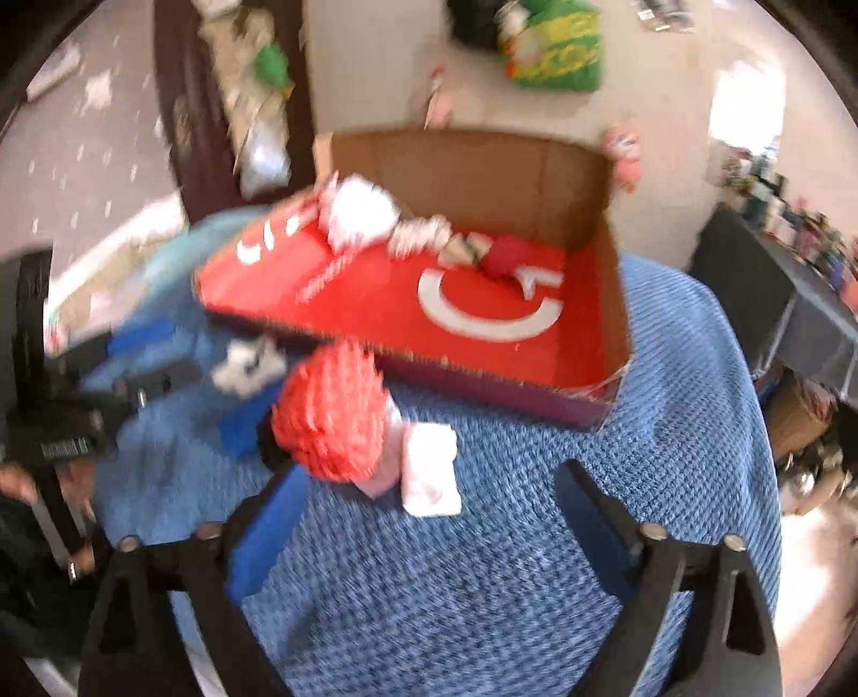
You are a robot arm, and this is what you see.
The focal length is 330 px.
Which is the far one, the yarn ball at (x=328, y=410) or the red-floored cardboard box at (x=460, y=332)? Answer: the red-floored cardboard box
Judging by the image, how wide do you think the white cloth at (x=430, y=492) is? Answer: 2.7 centimetres
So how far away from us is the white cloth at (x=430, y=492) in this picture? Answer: 16.2 centimetres
